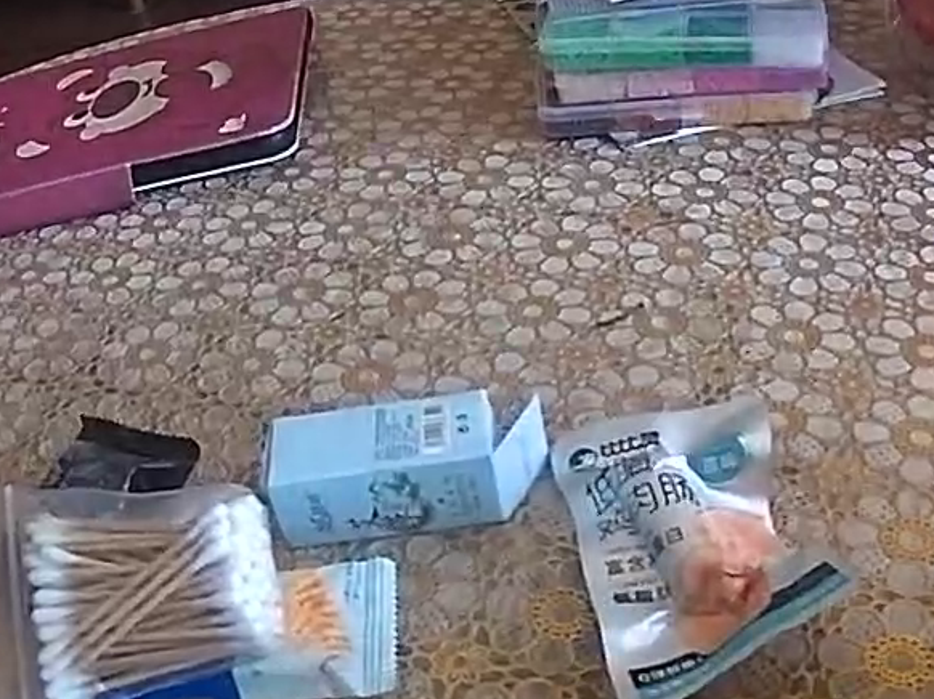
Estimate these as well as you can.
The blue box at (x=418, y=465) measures 4.0 cm across.
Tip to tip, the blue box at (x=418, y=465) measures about 8.8 cm.
